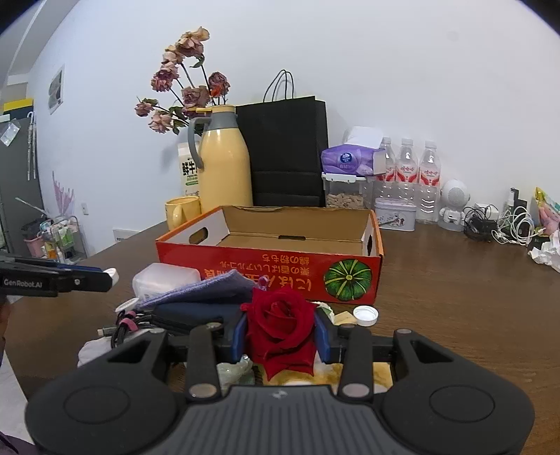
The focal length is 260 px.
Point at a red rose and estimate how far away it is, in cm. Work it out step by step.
Location: (282, 326)
Edge pixels: (279, 289), (279, 373)
Size in the image = 373 − 289 = 84 px
Real size ≈ 4.1 cm
Depth = focal length × real size / size in the image = 260 × 4.1 / 84 = 12.7 cm
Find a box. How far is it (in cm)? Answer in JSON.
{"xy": [270, 259], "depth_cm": 32.4}
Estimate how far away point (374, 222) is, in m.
0.409
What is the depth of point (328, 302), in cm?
32.8
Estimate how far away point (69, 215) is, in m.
1.541
